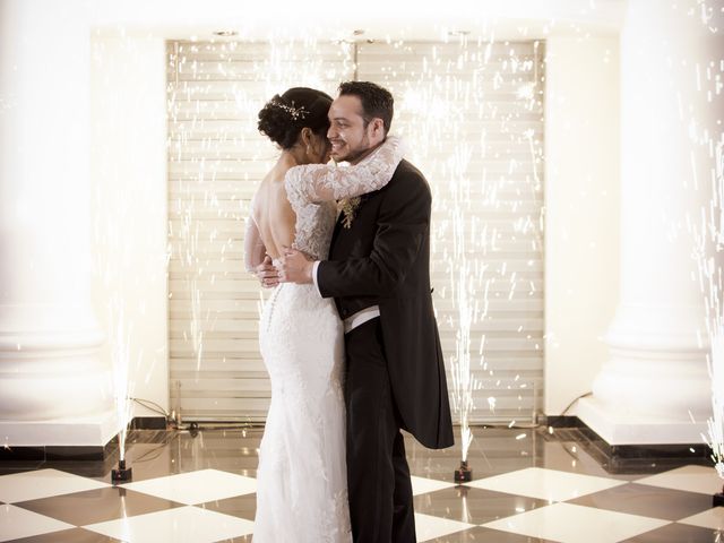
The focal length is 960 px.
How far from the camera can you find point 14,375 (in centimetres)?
461

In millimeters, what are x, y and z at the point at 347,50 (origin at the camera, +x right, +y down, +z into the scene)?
(-78, -1224, 5320)

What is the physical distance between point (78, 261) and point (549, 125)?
2.60m

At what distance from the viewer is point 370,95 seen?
8.20 feet

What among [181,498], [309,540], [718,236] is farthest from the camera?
[718,236]

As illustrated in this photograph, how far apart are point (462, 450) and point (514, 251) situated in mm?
1315

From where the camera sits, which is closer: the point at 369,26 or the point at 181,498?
the point at 181,498

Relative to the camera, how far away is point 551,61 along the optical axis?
207 inches

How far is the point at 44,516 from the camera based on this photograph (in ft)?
11.7

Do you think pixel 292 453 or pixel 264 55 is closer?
pixel 292 453

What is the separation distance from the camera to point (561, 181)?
529 cm

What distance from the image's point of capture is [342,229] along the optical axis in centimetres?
254

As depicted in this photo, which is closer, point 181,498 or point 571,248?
point 181,498

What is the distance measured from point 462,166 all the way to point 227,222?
4.40ft

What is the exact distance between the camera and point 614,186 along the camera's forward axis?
17.4ft

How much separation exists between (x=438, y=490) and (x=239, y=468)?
0.95 meters

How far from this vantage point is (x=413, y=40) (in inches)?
209

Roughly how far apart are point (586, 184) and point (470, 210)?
65 centimetres

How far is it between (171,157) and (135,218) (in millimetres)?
398

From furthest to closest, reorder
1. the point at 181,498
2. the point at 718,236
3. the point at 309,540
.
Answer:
1. the point at 718,236
2. the point at 181,498
3. the point at 309,540

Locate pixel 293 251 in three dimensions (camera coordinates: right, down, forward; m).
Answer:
(-0.18, -0.05, 2.52)

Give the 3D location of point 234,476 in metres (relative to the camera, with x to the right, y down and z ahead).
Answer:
(-0.55, 0.89, 4.16)

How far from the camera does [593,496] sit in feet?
12.5
